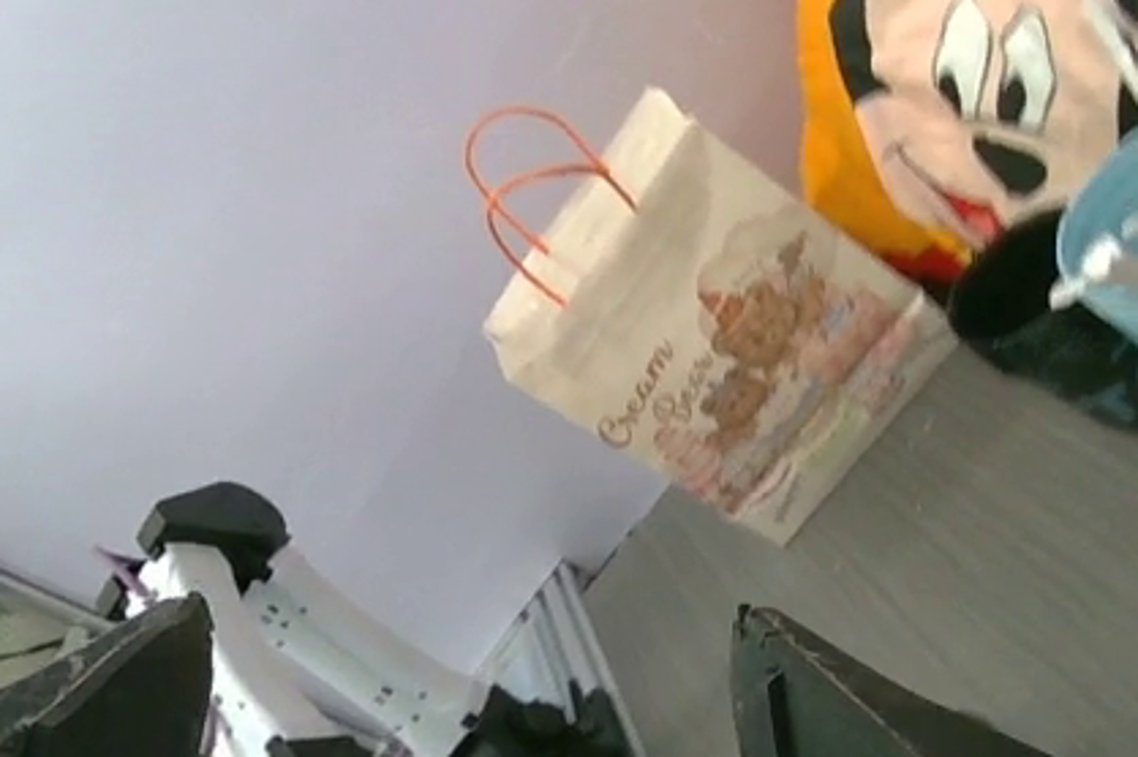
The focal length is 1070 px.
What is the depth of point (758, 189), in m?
0.690
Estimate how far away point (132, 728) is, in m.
0.115
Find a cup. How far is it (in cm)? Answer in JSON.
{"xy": [1068, 349], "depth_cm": 54.5}
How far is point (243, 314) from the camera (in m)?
0.976
